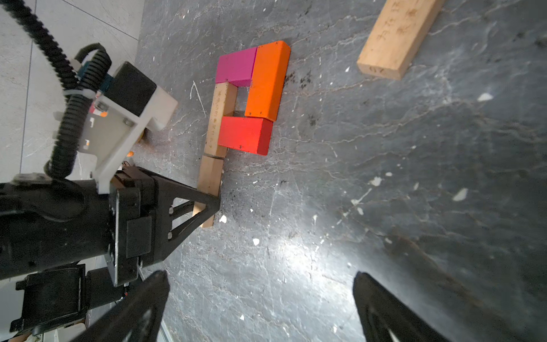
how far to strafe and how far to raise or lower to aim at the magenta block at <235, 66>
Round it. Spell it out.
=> Left by three centimetres, up by nine centimetres.
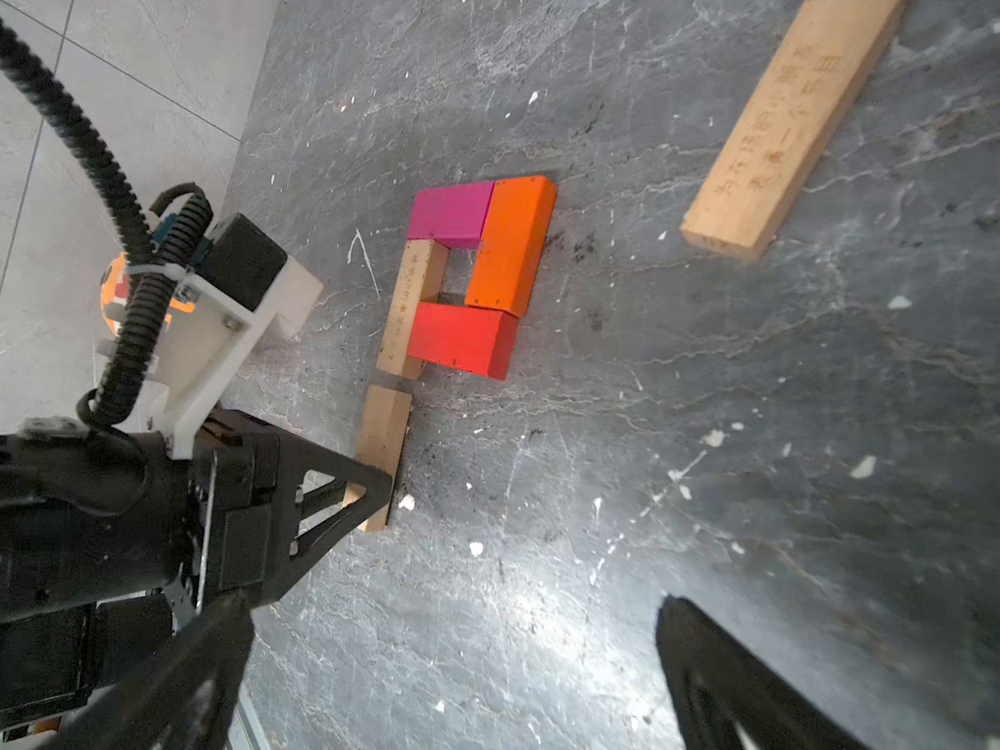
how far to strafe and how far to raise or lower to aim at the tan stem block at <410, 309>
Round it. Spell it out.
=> Left by three centimetres, up by one centimetre.
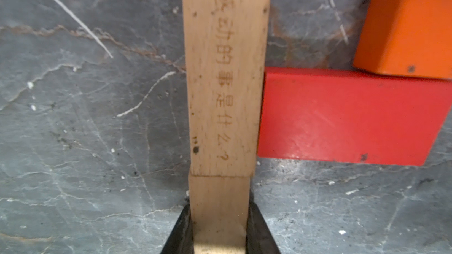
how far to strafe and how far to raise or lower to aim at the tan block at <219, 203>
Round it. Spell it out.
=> Left by zero centimetres, up by two centimetres.
